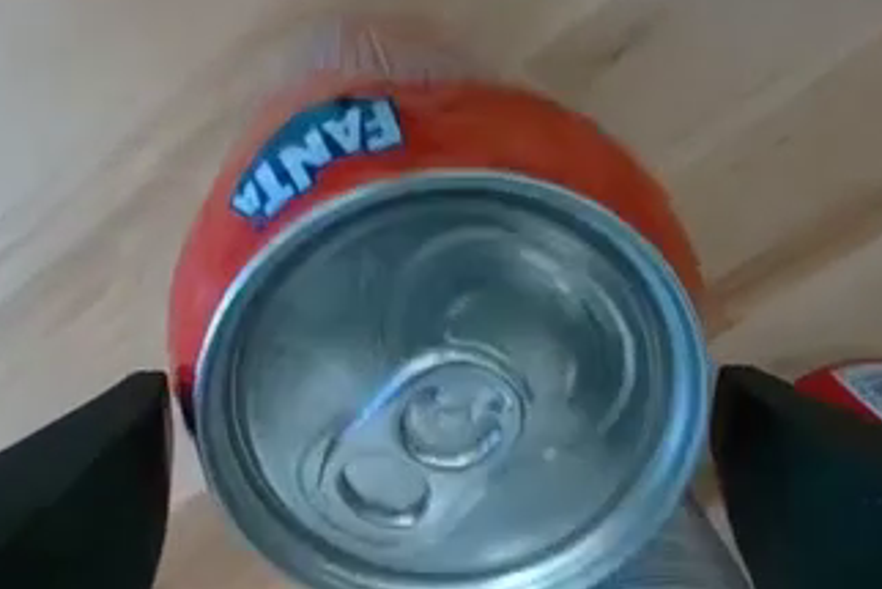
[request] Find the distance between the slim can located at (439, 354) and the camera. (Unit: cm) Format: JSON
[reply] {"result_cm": 9.4}
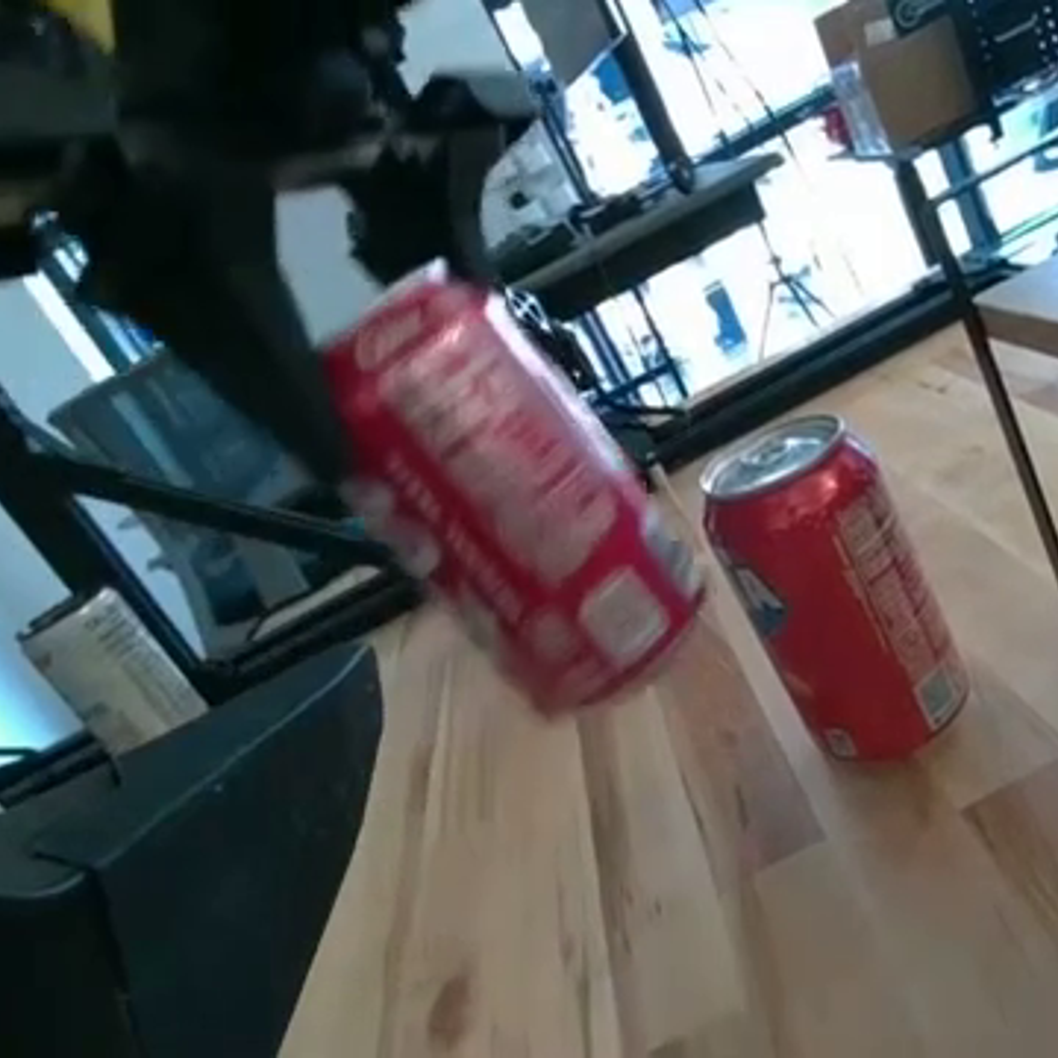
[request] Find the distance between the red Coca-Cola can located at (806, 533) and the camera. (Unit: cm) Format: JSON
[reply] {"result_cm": 31.9}
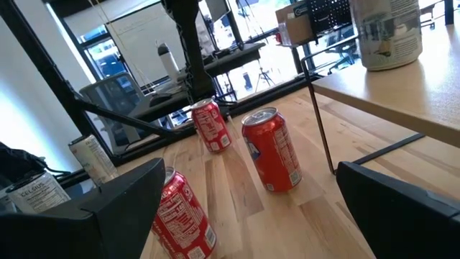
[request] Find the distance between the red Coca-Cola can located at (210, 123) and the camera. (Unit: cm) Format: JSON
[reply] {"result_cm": 54.4}
